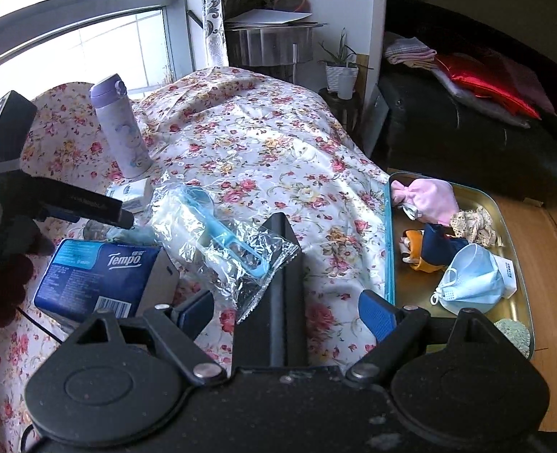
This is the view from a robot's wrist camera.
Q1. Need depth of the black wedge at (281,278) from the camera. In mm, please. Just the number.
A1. 202

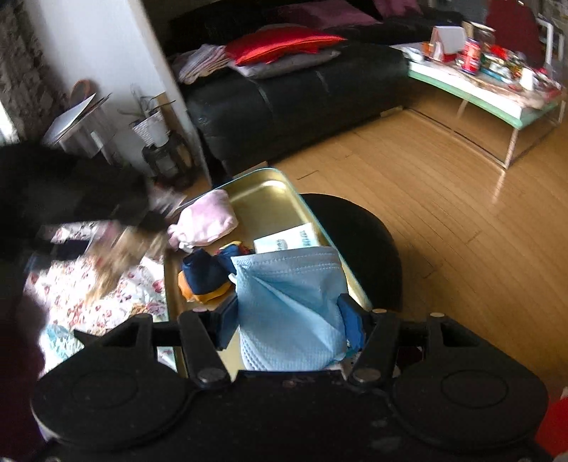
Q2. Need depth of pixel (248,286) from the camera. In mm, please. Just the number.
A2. 136

